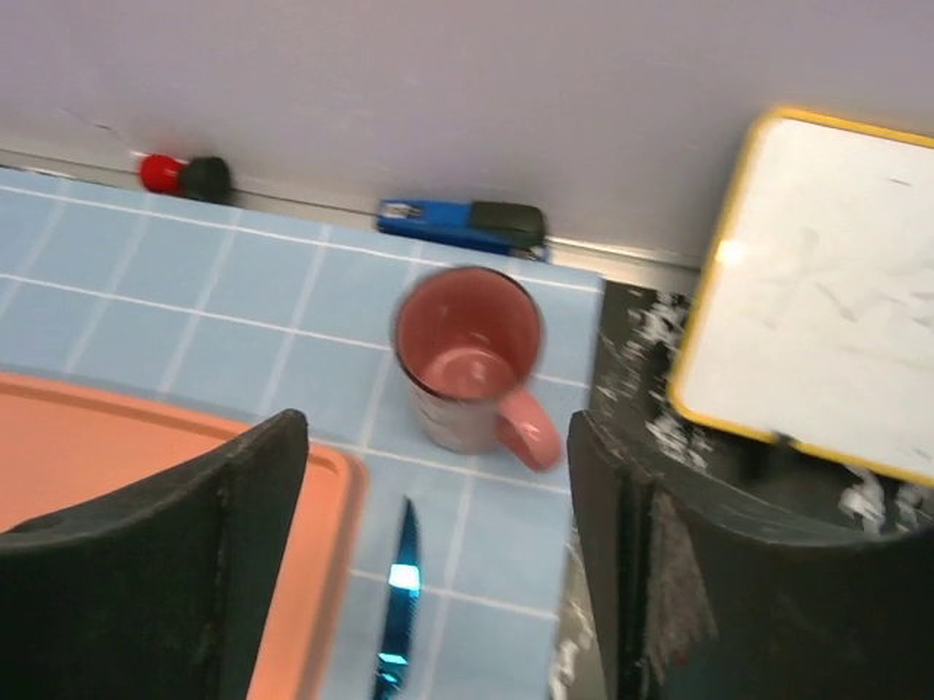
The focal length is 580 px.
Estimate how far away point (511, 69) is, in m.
0.366
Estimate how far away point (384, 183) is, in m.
0.488
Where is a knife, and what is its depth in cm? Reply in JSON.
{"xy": [406, 569], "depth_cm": 38.5}
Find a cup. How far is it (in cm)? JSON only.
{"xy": [469, 331], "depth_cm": 40.6}
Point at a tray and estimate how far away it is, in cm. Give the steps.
Location: (809, 343)
Endpoints: (798, 448), (878, 126)
Size in the image = √((878 - 798)² + (448 - 126)²) = 332 px
Actual size ≈ 20.9 cm
Depth = focal length · actual size / size in the image = 580 · 20.9 / 332 = 36.5 cm
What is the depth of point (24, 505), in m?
0.390
